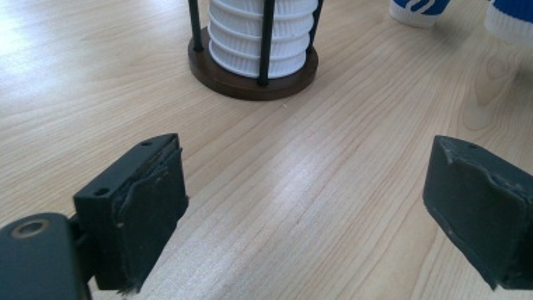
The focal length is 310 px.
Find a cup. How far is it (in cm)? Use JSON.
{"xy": [418, 3], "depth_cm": 33.4}
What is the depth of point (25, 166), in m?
0.167
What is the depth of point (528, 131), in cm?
25.2
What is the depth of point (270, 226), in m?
0.162
